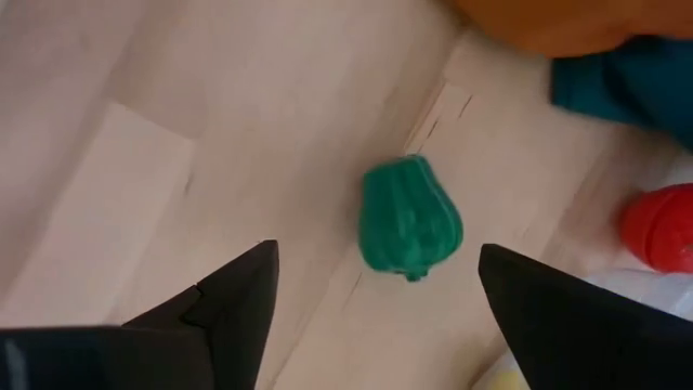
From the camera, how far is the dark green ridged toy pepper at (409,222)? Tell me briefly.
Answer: Somewhere near 15.8cm.
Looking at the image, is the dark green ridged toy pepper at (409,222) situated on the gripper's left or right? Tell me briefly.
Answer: Going by the photo, right.
